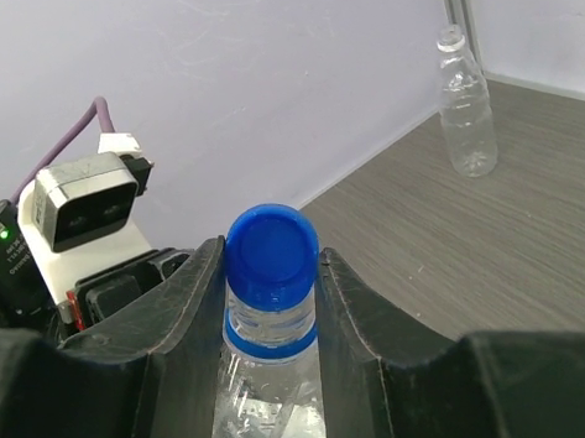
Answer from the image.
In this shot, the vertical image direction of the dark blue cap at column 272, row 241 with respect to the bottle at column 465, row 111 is down.
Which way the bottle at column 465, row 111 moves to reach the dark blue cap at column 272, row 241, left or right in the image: left.
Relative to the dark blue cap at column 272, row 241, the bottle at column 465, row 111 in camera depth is farther.
